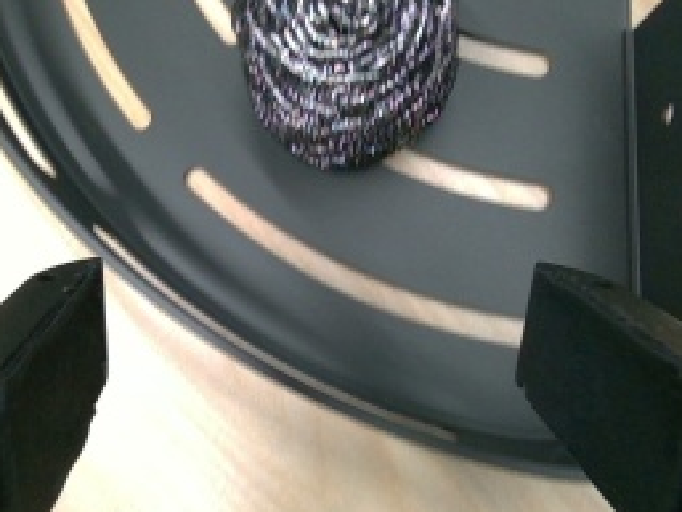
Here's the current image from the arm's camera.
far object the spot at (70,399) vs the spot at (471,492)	The spot at (471,492)
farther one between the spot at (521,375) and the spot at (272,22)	The spot at (272,22)
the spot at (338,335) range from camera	17.5 cm
